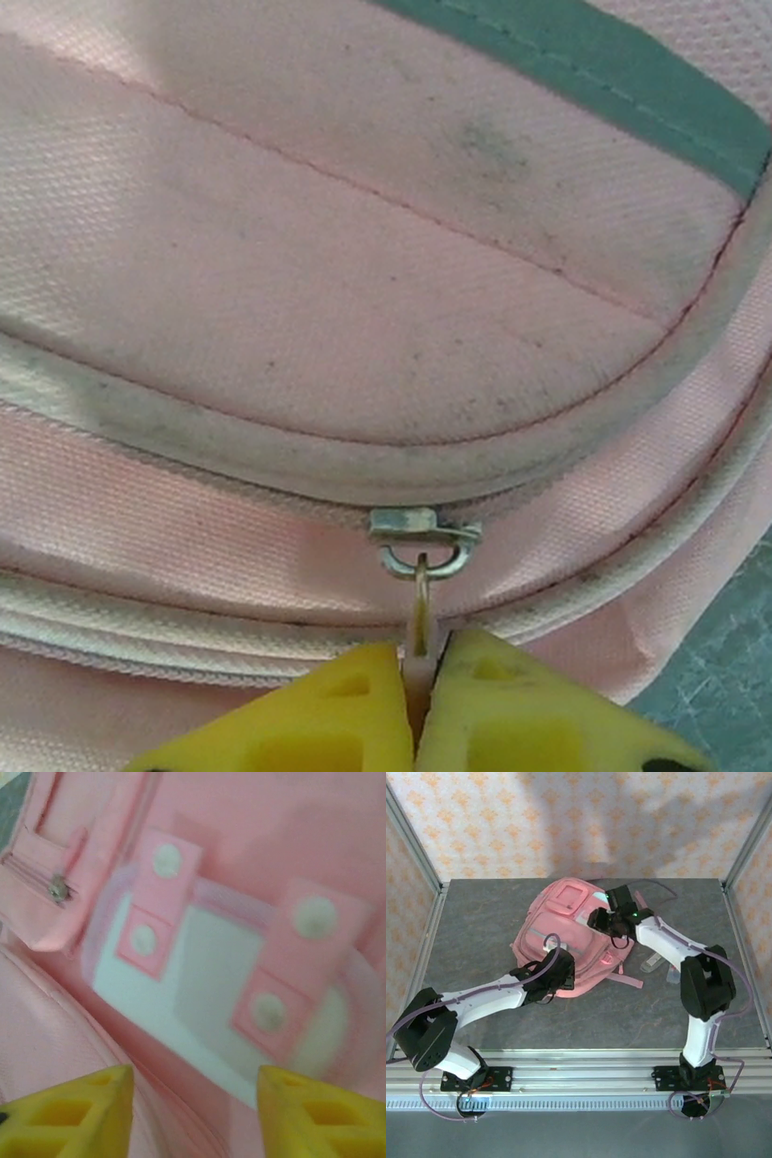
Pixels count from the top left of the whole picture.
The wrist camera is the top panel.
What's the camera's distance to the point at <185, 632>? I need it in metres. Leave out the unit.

0.100

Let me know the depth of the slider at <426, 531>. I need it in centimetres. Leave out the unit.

9.2

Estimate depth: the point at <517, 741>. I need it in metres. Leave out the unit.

0.070

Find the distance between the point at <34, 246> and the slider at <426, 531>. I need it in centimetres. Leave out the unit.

5.6

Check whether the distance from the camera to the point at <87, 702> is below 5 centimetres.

No.

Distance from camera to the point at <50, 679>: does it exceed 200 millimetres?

No.

